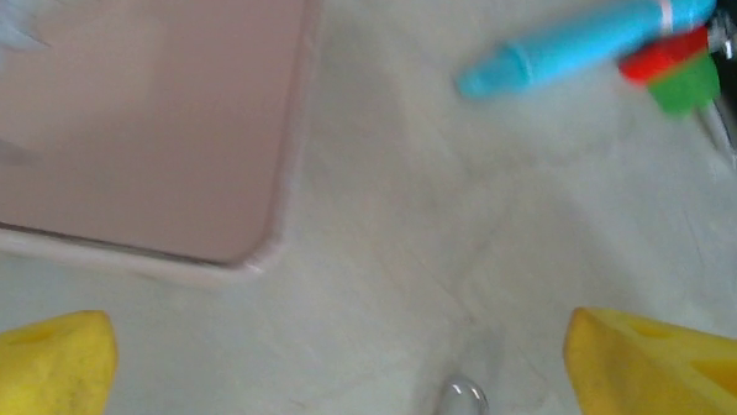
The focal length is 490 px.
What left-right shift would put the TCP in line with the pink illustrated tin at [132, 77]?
Left 6.3cm
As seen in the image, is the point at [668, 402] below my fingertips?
Yes
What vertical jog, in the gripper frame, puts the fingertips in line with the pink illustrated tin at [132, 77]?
Up 2.8cm
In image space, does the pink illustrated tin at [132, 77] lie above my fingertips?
Yes
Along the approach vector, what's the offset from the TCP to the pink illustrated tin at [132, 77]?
7.6cm
